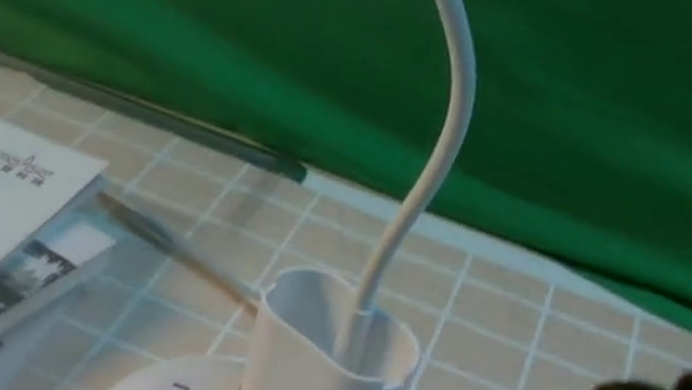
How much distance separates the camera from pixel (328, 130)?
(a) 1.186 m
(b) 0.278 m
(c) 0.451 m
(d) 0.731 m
(d)

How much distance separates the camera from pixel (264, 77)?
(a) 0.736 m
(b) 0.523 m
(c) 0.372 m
(a)

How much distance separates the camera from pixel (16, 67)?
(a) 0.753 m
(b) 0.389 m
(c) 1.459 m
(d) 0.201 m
(a)

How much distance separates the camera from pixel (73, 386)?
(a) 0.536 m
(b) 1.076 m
(a)

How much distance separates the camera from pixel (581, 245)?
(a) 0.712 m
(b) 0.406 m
(a)

